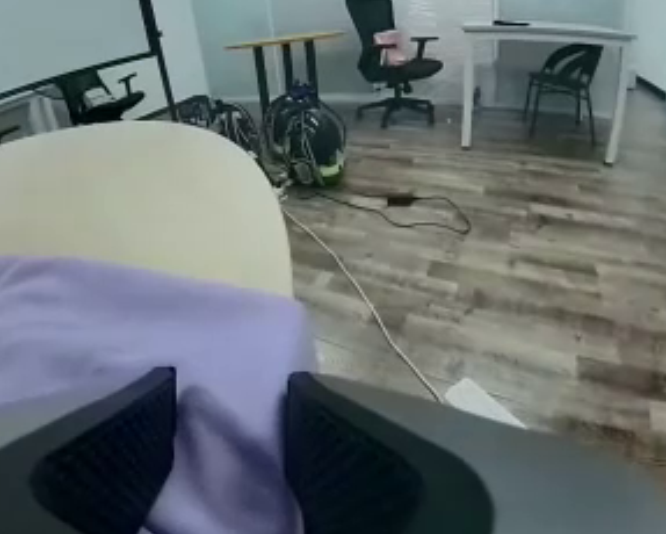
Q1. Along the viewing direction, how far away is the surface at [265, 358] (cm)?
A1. 12.4 centimeters

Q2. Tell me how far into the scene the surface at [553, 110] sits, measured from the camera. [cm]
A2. 267.2 centimeters

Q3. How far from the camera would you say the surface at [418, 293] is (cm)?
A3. 123.7 centimeters

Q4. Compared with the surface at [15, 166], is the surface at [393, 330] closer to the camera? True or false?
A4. false

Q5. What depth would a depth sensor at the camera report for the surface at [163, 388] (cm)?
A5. 9.9 centimeters

